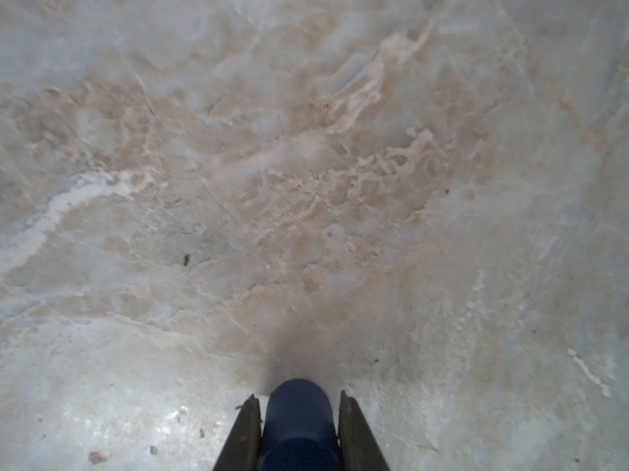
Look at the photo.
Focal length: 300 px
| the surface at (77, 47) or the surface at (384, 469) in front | surface at (384, 469) |
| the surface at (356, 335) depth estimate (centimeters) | 10.7 |
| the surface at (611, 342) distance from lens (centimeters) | 11.8 |
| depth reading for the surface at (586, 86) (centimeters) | 10.6 |
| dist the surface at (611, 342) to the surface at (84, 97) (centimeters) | 20.0 |
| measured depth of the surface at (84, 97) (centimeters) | 9.0 |
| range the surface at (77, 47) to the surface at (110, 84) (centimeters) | 1.3 |
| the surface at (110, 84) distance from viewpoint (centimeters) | 9.0 |
